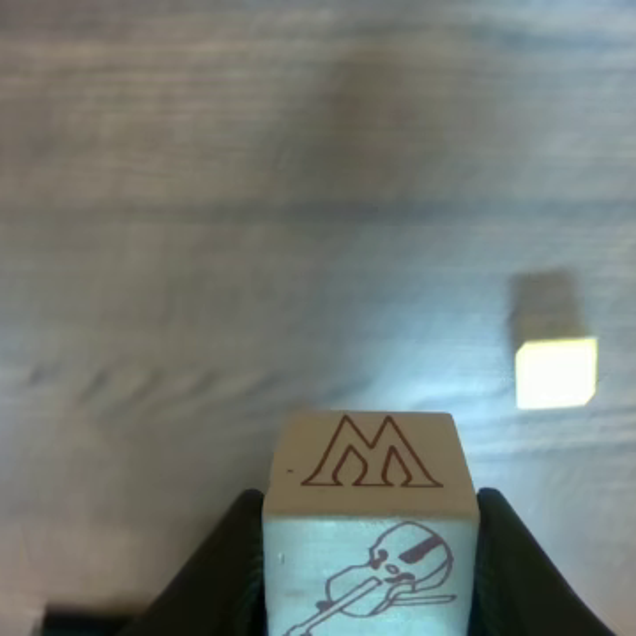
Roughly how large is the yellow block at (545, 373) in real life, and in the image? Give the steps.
True size ≈ 3.2 cm
Endpoints: (516, 373), (596, 373)
Size in the image = 596 - 516 = 80 px
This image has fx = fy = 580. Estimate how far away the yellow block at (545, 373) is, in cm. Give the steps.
Distance = focal length · true size / size in the image = 580 · 3.2 / 80 = 23.2 cm
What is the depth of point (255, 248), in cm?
26.3
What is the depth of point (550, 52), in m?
0.21
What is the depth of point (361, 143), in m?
0.24
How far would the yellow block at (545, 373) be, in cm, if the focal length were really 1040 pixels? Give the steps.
Distance = focal length · true size / size in the image = 1040 · 3.2 / 80 = 41.6 cm
